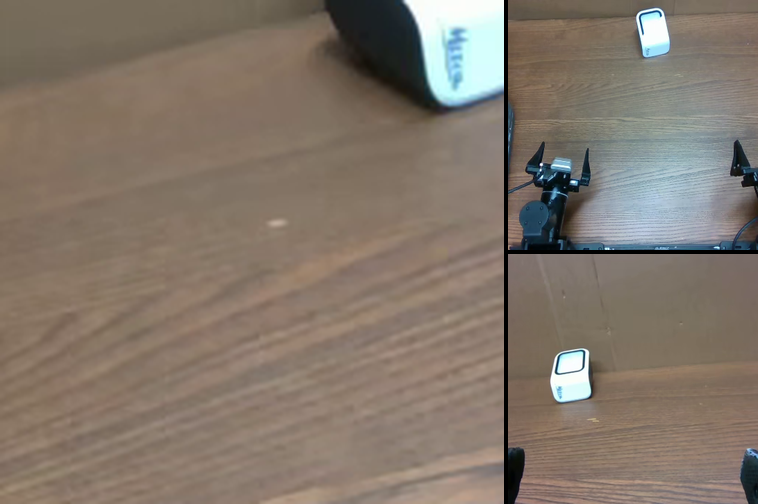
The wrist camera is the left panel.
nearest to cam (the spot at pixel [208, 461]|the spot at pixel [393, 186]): the spot at pixel [208, 461]
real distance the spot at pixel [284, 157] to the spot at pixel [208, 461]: 19.8 centimetres
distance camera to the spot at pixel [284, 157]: 48.3 centimetres
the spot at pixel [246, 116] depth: 52.3 centimetres
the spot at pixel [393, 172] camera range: 46.0 centimetres
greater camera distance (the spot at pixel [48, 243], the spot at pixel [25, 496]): the spot at pixel [48, 243]
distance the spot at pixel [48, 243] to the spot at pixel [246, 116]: 14.1 centimetres
